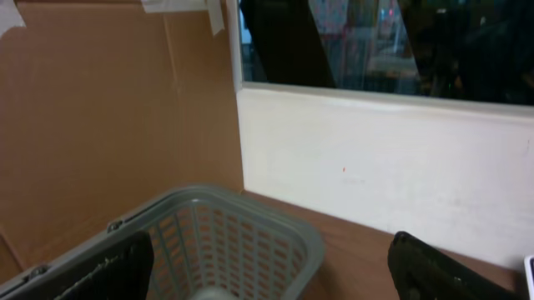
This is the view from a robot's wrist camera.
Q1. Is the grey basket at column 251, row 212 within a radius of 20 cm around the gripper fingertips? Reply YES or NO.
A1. NO

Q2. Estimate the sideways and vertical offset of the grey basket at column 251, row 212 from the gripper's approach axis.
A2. 2.9 cm to the left / 21.4 cm down

